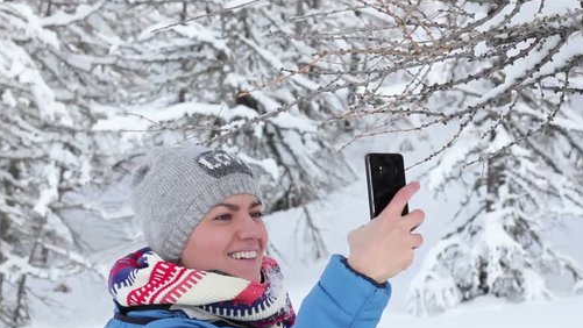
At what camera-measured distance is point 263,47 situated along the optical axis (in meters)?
12.7

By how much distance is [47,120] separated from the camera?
12.1 metres

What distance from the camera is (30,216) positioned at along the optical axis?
1336cm

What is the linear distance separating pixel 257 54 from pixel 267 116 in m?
10.3

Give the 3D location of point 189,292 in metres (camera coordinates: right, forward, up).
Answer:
(-0.26, 2.05, -0.33)

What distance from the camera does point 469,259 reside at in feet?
35.1

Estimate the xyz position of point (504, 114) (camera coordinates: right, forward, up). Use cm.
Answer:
(58, 223, 13)

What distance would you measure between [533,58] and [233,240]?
0.97 m

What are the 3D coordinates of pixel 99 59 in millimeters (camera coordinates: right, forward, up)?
(-3172, 13313, 1721)

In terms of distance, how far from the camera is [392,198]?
5.63ft

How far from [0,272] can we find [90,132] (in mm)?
2604

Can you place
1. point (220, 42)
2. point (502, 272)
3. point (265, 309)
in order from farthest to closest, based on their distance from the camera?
point (220, 42) > point (502, 272) > point (265, 309)

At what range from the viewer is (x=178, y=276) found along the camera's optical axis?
2093 mm

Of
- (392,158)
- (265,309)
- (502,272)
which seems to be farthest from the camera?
(502,272)

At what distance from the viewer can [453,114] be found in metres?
2.18

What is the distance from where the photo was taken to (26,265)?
40.6ft

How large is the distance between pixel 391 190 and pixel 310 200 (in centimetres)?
1352

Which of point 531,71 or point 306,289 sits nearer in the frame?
point 531,71

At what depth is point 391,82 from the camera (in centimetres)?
2206

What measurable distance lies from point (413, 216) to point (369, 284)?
0.16m

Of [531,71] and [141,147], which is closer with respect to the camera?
[531,71]

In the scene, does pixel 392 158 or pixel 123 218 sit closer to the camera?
pixel 392 158

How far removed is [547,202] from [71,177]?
8.05 metres
